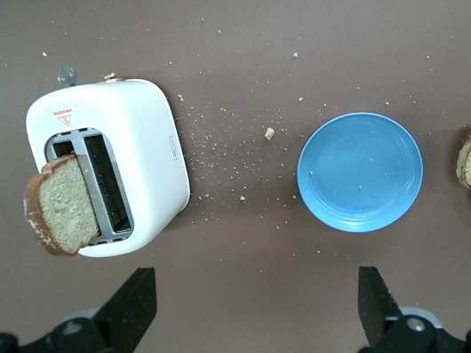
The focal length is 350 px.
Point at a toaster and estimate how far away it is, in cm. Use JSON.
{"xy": [115, 122], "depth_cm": 41.1}
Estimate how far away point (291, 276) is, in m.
0.612
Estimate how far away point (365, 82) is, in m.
0.536
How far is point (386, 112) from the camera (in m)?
0.544
